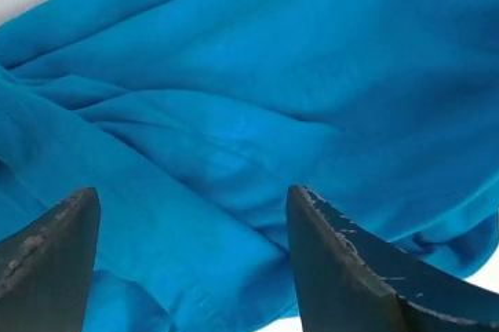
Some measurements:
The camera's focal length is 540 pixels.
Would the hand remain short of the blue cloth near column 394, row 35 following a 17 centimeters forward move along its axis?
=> no
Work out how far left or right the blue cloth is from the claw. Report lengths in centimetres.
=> right 9.8
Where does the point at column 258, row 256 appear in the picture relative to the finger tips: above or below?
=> below
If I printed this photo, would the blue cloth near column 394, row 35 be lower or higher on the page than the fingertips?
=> higher
